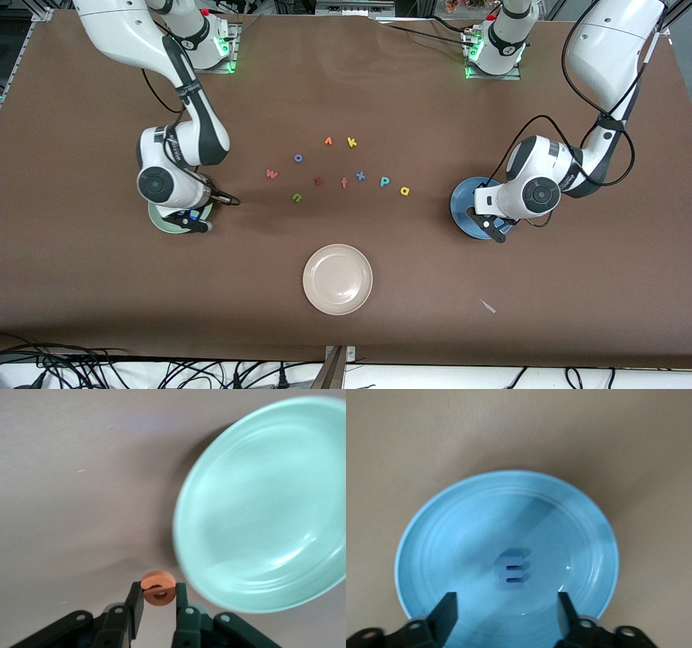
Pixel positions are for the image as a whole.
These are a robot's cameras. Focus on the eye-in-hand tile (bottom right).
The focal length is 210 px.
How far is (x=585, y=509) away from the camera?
0.579 feet

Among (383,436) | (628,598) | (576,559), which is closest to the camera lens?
(383,436)

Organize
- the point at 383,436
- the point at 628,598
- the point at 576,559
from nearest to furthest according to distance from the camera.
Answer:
the point at 383,436 < the point at 576,559 < the point at 628,598

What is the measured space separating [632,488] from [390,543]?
23.2cm

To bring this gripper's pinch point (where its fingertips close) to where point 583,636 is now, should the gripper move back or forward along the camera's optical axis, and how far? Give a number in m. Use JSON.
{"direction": "back", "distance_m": 0.065}

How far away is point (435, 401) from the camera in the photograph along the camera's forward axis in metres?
0.16

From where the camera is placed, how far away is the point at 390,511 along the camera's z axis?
0.18 meters

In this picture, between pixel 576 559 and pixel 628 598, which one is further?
pixel 628 598

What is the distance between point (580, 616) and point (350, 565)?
208 millimetres

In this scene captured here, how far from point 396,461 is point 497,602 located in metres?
0.16

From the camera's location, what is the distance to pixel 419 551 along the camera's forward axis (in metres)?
0.18

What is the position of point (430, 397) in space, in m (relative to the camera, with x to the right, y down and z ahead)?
(-0.069, -0.095, 0.160)

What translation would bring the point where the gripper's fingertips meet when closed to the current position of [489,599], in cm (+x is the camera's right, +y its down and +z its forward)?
(-2.2, 1.7, 4.6)

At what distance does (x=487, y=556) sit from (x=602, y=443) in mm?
146

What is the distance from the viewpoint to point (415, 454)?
17.1cm

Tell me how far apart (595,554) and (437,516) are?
14.8cm

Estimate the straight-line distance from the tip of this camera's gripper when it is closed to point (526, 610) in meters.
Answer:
0.07

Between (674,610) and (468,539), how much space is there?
0.836ft

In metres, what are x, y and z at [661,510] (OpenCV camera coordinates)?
(0.141, -0.010, 0.207)

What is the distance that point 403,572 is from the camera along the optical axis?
17.7cm

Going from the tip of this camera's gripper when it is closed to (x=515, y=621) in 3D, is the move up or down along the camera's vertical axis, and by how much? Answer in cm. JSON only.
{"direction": "down", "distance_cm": 4.4}

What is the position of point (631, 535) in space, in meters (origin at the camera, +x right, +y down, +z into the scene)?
(0.114, 0.016, 0.213)

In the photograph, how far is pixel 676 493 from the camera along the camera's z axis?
0.667ft

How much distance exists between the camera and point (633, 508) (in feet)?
0.67

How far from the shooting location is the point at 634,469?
192mm

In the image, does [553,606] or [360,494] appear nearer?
[360,494]

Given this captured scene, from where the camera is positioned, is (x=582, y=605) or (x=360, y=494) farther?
(x=582, y=605)
